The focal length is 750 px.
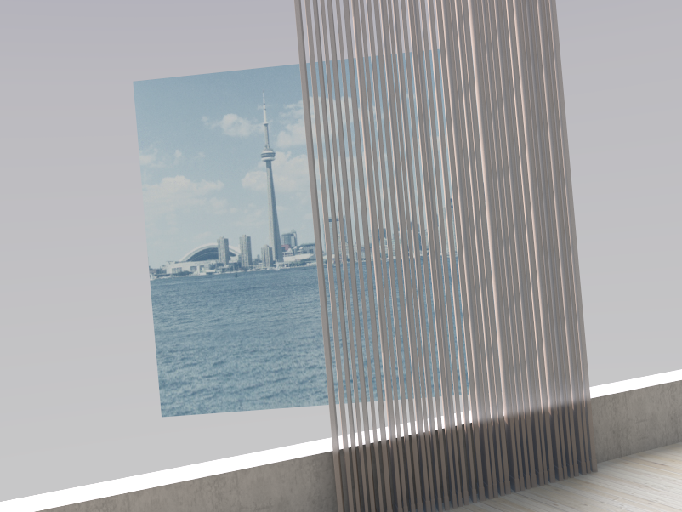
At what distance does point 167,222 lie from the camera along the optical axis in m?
32.9

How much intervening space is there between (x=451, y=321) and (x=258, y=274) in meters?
30.2

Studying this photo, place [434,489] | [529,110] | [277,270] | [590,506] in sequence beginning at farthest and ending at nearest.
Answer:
[277,270] > [529,110] > [434,489] > [590,506]

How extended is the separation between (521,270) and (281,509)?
3.97 feet

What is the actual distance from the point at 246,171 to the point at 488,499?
101ft

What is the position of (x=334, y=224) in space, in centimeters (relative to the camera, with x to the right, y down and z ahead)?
(-2, -10, 247)

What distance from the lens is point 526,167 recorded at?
2.82 metres

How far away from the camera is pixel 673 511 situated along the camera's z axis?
94.2 inches

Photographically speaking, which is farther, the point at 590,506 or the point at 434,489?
the point at 434,489

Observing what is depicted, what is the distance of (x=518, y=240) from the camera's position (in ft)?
9.19

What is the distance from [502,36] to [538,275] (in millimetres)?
904

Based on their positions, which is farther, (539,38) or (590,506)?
(539,38)

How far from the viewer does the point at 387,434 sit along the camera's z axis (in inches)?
106

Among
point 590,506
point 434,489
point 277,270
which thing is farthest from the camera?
point 277,270

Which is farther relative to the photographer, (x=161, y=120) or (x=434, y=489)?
(x=161, y=120)

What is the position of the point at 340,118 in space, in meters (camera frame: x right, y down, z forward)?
(0.00, -0.45, 2.49)

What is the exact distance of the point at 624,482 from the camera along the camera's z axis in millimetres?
2728

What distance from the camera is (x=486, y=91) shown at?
276cm

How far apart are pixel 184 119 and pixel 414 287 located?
104 feet

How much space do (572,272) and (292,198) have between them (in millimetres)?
29860

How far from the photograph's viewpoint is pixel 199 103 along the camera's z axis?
32.8 metres

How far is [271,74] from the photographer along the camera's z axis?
3263 cm

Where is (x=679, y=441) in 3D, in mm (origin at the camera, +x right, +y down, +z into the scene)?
(1445, 794, 3205)
